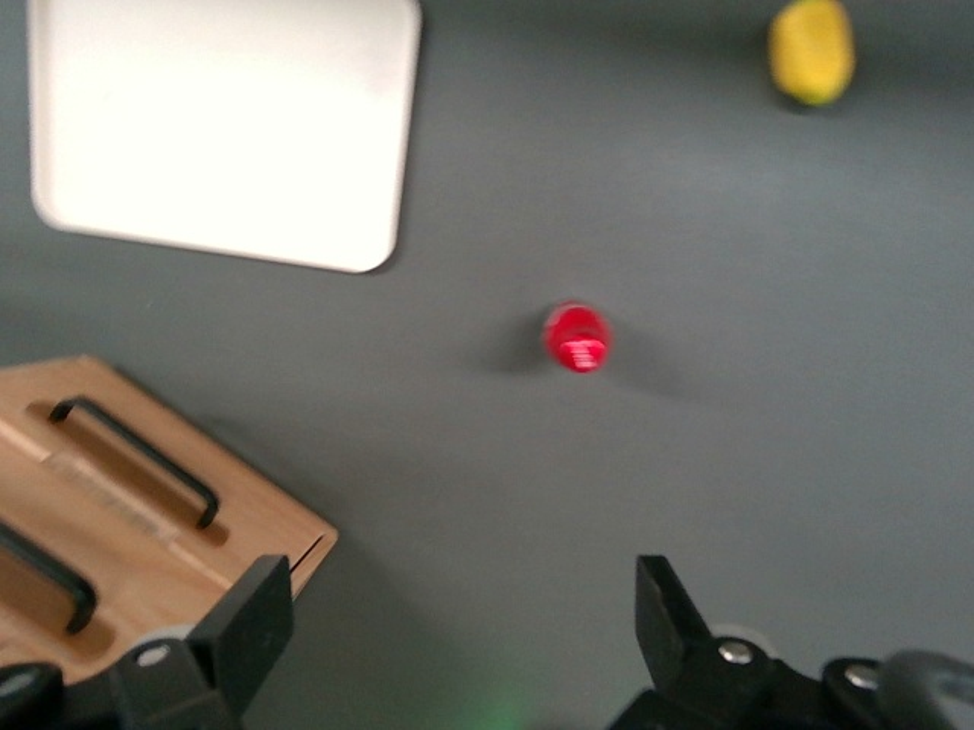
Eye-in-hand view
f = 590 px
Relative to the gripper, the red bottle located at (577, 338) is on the right.
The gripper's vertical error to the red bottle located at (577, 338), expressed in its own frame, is 39 mm up.
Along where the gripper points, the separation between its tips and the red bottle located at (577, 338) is 262 mm.
